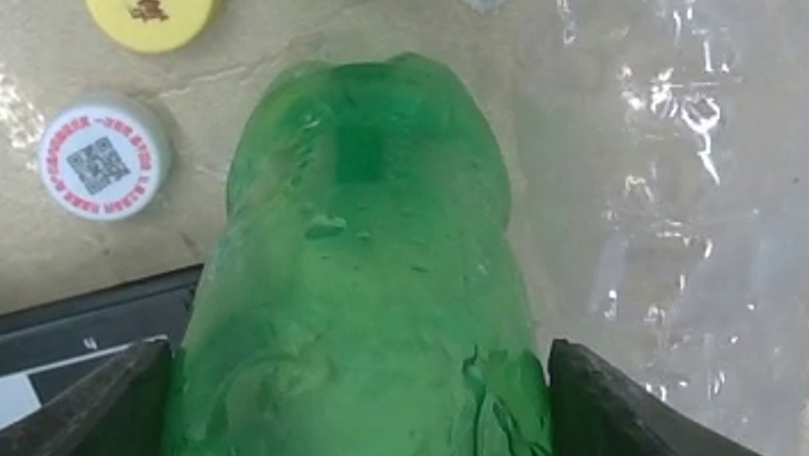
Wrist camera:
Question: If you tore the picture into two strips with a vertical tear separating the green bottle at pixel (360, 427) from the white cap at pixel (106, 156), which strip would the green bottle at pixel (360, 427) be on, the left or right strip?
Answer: Right.

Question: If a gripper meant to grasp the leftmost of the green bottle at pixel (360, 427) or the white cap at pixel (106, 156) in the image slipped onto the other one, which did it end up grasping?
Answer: The green bottle.

